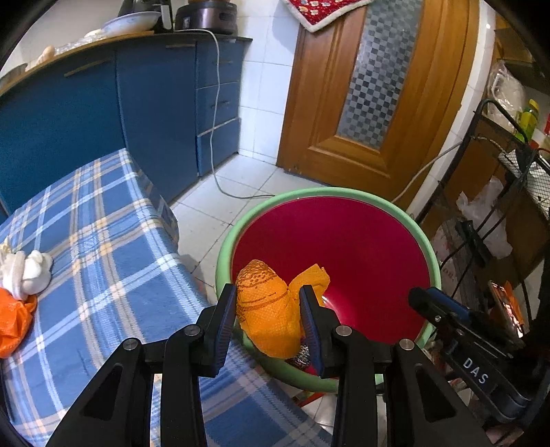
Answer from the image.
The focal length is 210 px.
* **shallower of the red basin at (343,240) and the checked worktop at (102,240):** the checked worktop
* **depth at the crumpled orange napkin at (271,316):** 0.10 m
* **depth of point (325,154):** 1.08 m
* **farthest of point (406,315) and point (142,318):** point (406,315)
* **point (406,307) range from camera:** 0.22 m
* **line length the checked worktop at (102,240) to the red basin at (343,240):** 0.32 m
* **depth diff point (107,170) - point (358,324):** -0.12 m
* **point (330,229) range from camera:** 0.32 m
